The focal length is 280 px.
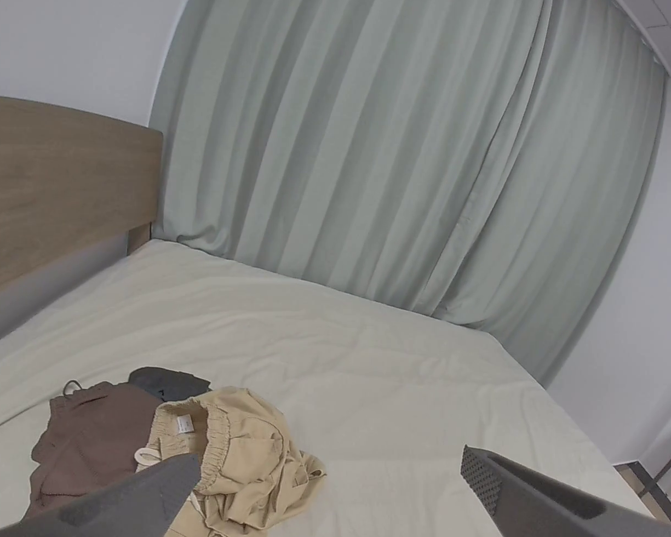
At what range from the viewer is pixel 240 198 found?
1228mm

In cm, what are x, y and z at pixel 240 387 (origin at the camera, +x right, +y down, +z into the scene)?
(-20.5, 25.0, 55.1)

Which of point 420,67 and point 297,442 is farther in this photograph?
point 420,67

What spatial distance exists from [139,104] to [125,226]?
1.597ft

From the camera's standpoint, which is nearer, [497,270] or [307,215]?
[307,215]

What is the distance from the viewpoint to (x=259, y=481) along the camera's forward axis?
0.31 meters

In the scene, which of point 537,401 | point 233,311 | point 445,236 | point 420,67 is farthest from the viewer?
point 445,236

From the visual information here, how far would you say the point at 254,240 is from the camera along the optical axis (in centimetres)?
130.5

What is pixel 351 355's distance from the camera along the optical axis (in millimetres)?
842

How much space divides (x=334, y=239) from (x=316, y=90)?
0.67m

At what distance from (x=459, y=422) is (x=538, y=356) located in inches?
59.48

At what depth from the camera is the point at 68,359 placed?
40.4cm

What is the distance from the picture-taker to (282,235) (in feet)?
4.26

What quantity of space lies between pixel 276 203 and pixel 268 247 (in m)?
0.21

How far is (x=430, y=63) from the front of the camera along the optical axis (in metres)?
1.13

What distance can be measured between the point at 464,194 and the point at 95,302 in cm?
153.4

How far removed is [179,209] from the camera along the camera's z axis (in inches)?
44.50

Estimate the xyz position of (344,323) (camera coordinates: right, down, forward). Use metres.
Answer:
(0.034, 0.206, 1.052)

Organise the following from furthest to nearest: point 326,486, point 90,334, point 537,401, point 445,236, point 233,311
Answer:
point 445,236 > point 537,401 > point 233,311 > point 90,334 > point 326,486

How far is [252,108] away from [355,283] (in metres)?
0.93

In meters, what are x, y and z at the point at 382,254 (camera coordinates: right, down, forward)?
(0.228, -0.070, 1.381)

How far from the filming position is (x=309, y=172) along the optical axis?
47.49 inches

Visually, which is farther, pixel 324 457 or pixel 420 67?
pixel 420 67
